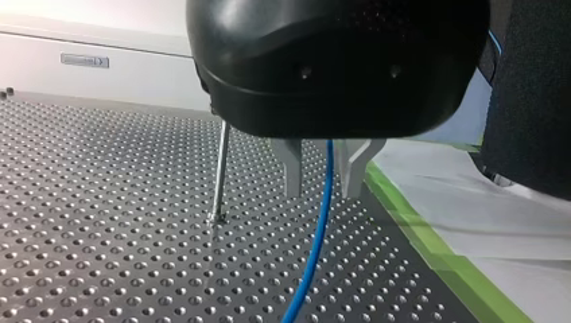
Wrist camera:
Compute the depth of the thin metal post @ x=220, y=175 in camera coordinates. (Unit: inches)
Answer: 14.9 inches
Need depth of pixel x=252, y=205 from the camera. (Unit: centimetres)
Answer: 43.3 centimetres
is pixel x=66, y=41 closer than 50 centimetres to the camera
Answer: no
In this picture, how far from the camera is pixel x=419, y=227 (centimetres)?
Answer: 45.1 centimetres
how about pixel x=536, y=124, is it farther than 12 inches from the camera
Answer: yes
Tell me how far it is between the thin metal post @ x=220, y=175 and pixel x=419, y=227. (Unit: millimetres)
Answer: 227 millimetres
